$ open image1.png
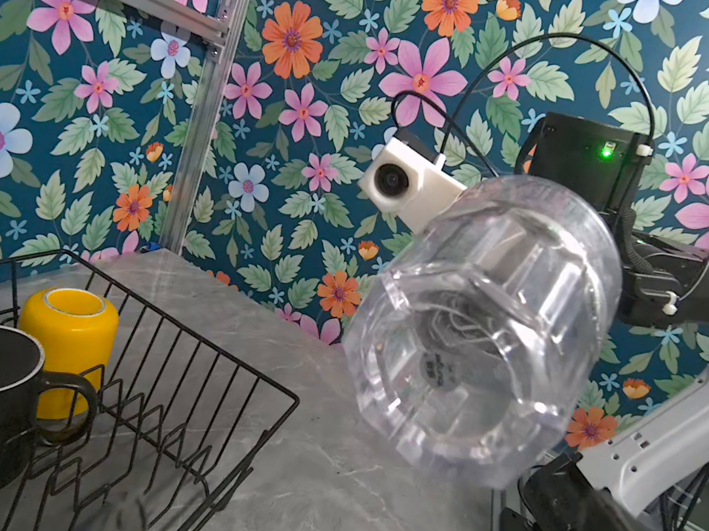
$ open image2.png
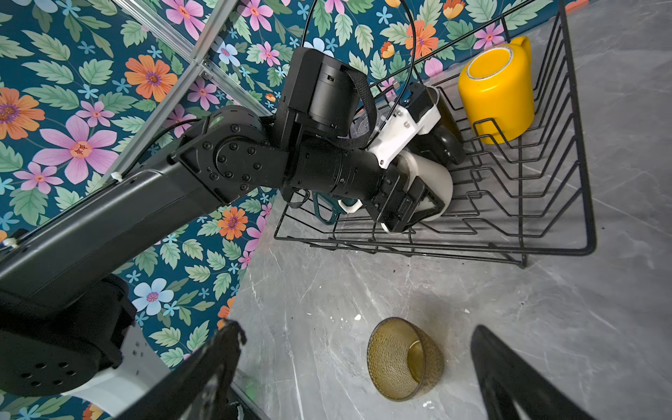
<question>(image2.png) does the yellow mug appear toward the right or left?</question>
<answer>right</answer>
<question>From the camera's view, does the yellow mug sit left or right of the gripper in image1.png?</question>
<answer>left</answer>
